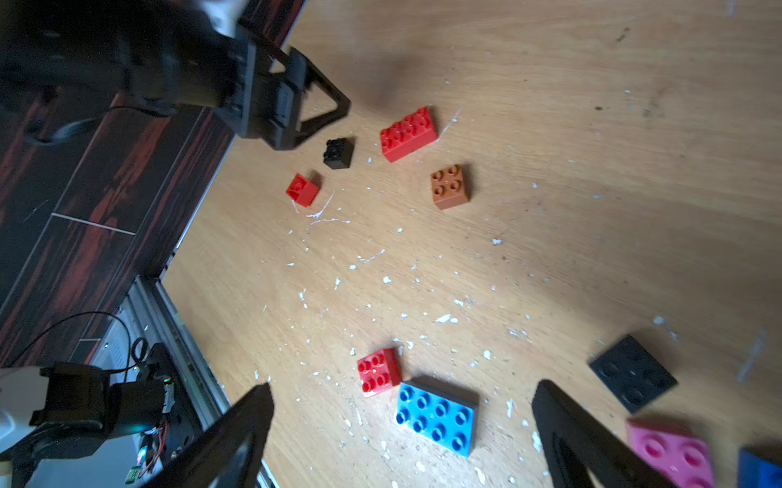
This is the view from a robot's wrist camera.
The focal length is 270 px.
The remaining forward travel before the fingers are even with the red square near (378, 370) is 0.111 m.
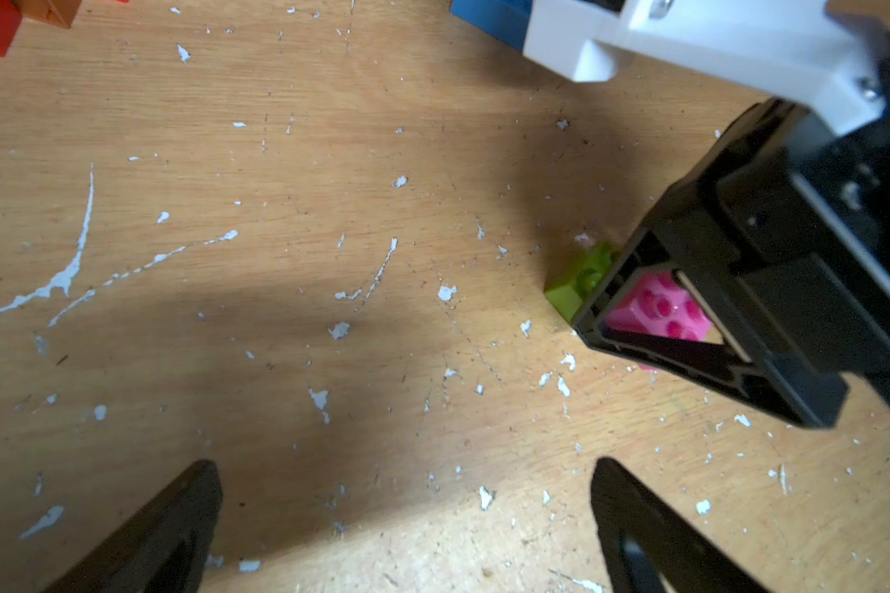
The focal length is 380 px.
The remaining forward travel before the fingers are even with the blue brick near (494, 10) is 0.173 m.
